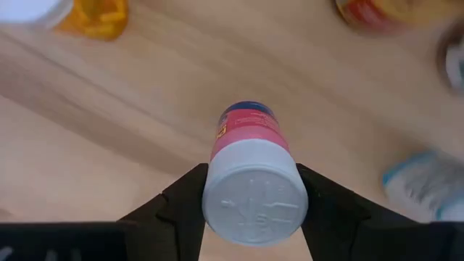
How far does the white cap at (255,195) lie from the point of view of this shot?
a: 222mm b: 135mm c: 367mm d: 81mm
d
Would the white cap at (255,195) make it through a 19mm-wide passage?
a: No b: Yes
a
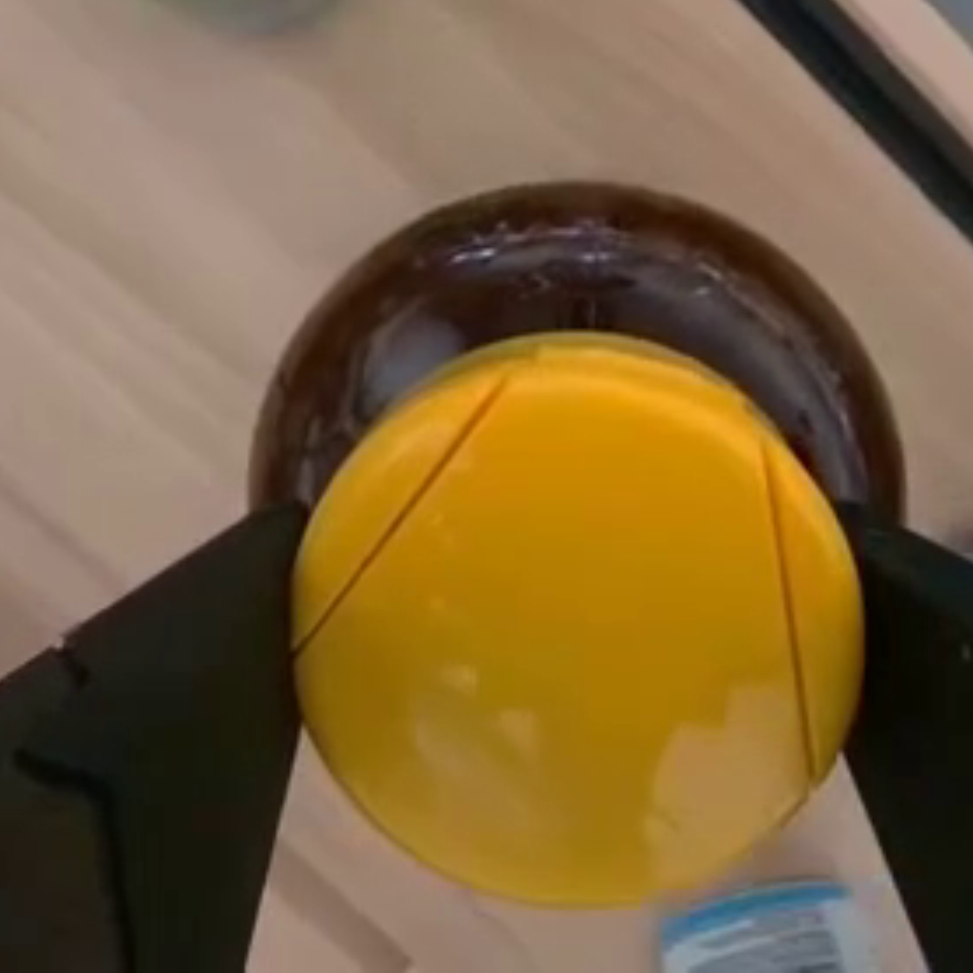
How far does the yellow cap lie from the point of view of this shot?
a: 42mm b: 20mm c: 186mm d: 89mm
d
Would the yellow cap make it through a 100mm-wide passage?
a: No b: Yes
b
